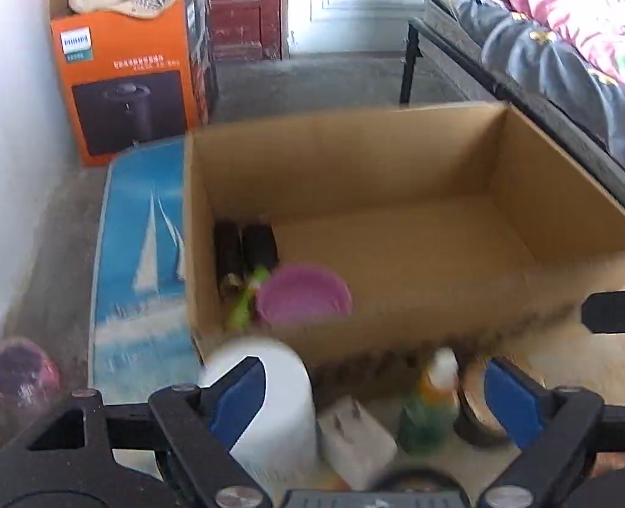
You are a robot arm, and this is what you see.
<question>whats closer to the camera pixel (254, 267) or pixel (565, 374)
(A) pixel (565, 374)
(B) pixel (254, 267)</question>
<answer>(A) pixel (565, 374)</answer>
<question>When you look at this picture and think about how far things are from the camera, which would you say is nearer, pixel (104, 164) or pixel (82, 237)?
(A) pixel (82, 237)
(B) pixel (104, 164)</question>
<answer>(A) pixel (82, 237)</answer>
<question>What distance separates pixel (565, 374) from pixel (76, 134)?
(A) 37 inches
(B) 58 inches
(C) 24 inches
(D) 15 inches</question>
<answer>(B) 58 inches</answer>
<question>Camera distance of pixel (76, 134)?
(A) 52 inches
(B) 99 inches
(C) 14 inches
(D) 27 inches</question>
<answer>(A) 52 inches</answer>
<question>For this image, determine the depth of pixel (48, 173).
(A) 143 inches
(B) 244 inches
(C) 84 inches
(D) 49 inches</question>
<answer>(D) 49 inches</answer>
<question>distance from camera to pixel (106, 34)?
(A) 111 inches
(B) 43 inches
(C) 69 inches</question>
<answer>(B) 43 inches</answer>
